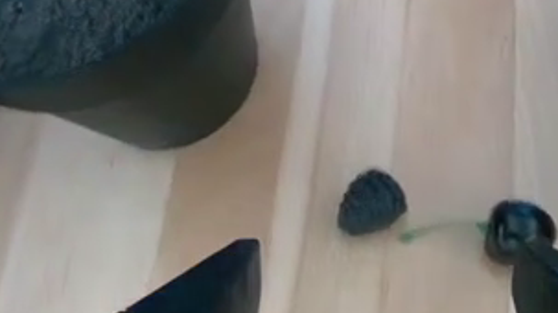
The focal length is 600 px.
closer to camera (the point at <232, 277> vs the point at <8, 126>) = point at <232, 277>
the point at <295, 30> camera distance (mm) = 272
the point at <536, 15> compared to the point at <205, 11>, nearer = point at <205, 11>
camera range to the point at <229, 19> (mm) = 200
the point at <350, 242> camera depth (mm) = 232
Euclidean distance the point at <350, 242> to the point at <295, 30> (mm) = 101
